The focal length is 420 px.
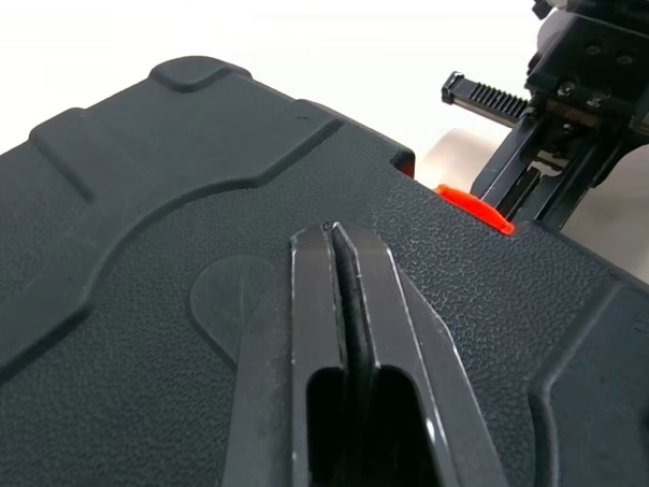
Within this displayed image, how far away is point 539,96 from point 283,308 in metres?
0.133

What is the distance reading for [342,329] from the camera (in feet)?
0.205

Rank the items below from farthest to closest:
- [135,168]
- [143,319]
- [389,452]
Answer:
[135,168] > [143,319] > [389,452]

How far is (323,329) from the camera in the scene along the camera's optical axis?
0.062m

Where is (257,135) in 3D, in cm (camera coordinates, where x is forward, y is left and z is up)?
(13.6, 2.2, 3.4)

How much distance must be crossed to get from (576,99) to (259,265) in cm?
12.0

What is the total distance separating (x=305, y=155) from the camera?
0.131 metres

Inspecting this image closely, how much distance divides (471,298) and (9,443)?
10.5 cm

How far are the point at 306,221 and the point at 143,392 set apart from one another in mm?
57

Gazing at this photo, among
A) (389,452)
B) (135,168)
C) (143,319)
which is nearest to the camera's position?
(389,452)

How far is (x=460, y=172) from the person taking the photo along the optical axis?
207mm

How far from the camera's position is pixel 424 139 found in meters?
0.226

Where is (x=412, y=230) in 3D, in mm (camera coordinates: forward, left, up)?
(114, -24, 3)

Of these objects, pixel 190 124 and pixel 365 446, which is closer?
pixel 365 446

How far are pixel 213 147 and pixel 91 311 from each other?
62mm

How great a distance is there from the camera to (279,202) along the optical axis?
120 mm

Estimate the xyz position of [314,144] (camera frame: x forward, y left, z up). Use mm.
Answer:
(132, 3, 31)

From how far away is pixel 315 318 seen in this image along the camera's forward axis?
0.207 ft

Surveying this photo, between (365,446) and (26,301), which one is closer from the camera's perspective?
(365,446)

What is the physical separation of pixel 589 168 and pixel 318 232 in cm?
11.7

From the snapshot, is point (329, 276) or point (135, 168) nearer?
point (329, 276)

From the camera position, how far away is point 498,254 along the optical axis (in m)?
0.109

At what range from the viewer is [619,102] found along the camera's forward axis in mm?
136
